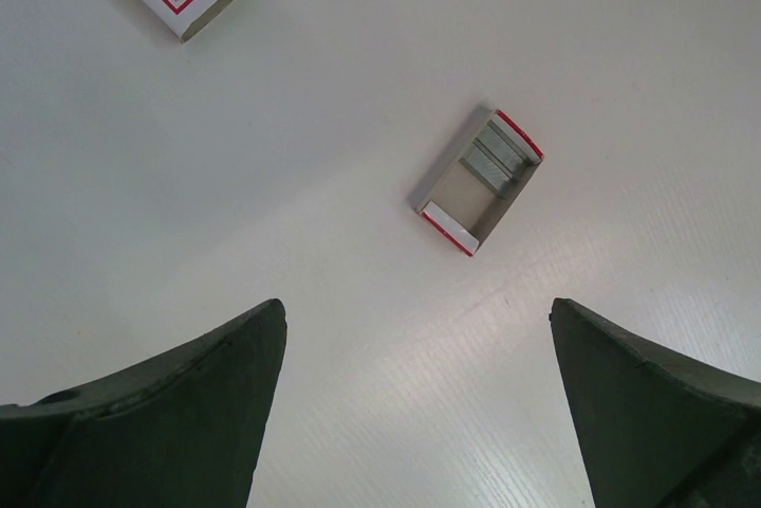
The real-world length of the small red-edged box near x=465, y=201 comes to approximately 3 inches.
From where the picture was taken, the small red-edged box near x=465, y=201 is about 10 inches away.
